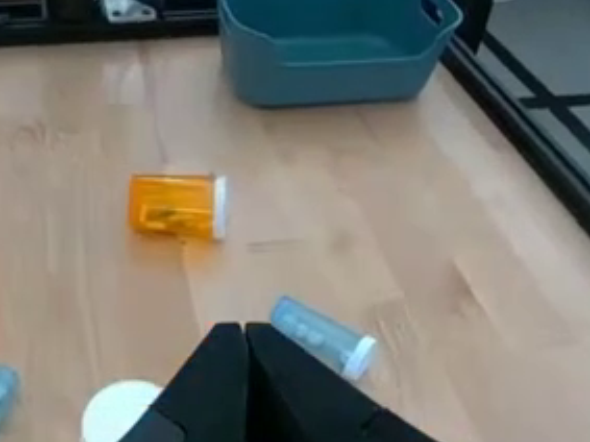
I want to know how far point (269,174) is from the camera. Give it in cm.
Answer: 54cm
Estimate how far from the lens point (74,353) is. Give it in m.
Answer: 0.39m
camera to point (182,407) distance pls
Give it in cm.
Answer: 7cm
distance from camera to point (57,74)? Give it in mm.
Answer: 609mm
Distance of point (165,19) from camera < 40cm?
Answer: No
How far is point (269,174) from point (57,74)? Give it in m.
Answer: 0.24m
